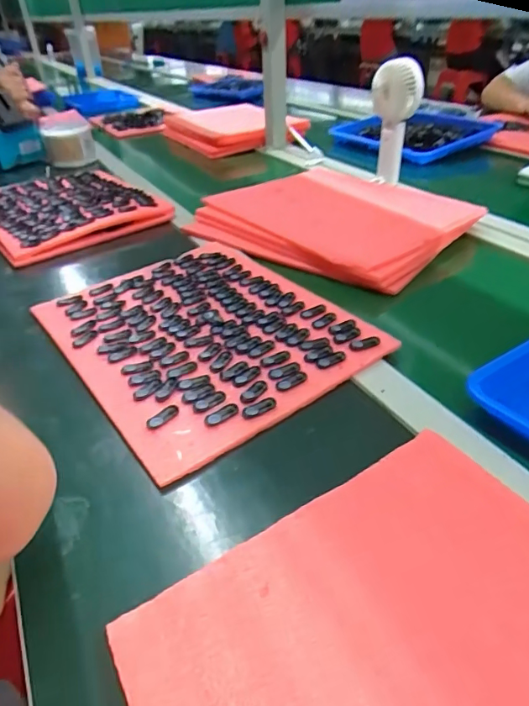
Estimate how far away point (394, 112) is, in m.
0.838
